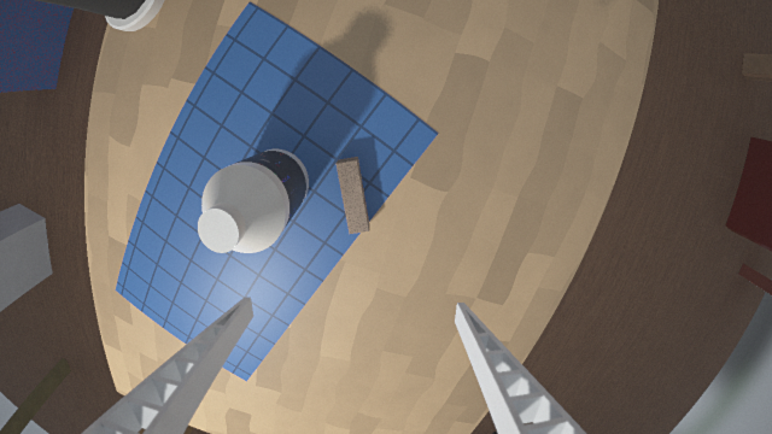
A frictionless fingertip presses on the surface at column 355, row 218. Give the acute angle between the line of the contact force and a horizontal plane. 90 degrees.
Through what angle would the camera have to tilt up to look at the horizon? 72 degrees.
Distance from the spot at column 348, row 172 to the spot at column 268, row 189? 0.098 metres.
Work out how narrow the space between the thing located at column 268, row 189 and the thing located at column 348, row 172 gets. 0.033 metres.
